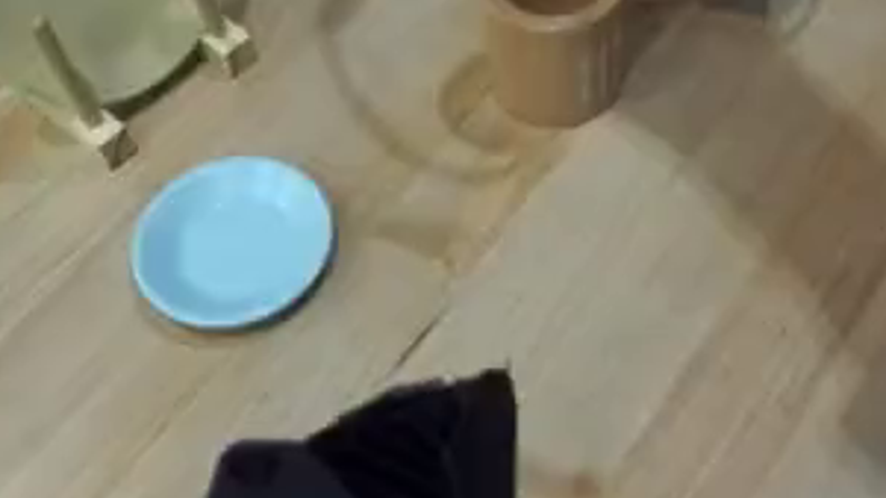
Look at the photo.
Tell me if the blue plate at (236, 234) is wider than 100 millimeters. No
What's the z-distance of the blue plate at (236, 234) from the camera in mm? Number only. 433
